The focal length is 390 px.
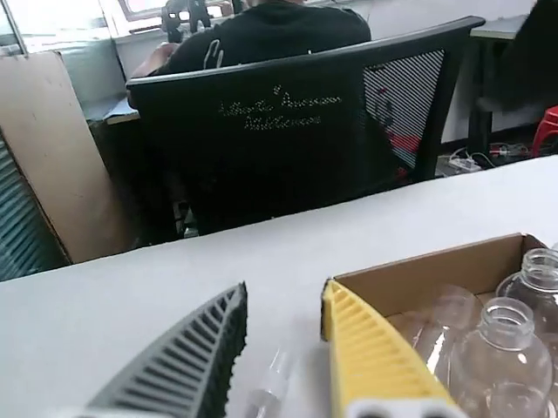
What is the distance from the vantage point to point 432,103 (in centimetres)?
61.7

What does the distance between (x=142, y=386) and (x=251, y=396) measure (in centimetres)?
23.4

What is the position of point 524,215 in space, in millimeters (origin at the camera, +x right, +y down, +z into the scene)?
(245, 3, 396)

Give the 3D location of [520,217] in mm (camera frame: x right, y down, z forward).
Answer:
(242, 5, 396)

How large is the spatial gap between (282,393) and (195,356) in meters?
0.220

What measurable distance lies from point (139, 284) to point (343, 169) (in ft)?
1.143

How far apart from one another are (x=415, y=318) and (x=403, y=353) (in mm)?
249

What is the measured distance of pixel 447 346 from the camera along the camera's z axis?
0.950 feet

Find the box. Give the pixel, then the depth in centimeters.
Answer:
[410, 279], 31.7 centimeters

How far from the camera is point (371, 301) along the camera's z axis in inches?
12.72

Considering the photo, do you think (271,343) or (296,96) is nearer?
(271,343)

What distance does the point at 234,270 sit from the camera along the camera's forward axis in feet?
1.419

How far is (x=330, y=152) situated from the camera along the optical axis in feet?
2.007

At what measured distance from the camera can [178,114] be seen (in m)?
0.560

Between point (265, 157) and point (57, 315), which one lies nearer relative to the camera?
point (57, 315)

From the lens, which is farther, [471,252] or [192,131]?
[192,131]

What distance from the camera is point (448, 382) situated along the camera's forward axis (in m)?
0.266

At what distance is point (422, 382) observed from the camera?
0.273ft
